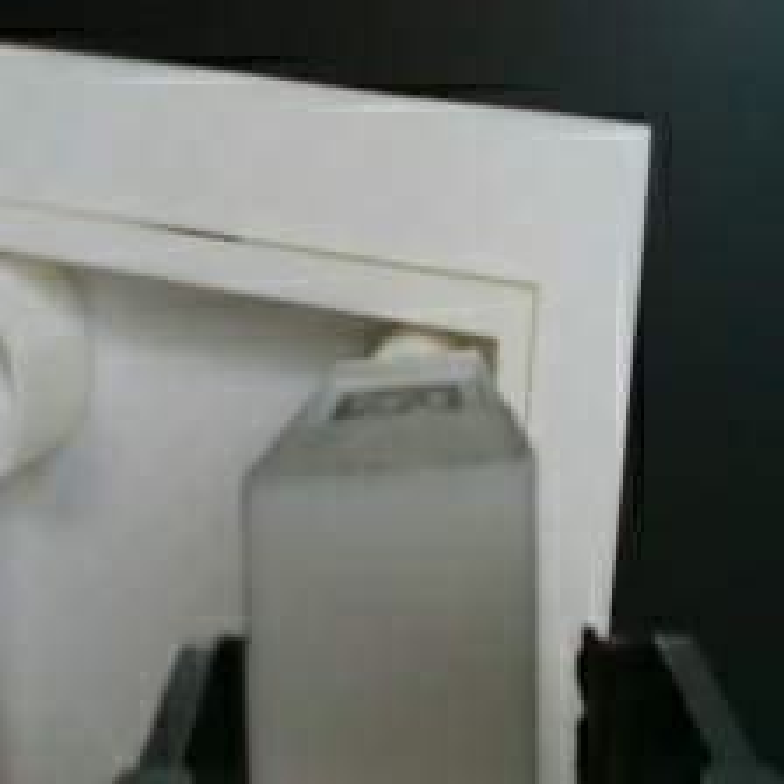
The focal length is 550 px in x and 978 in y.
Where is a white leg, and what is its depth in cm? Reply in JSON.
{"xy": [397, 561], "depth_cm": 7.0}
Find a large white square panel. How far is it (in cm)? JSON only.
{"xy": [211, 456], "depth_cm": 16.3}
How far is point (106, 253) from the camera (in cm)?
13.5
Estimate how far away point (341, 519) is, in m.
0.070
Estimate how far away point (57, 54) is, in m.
0.131
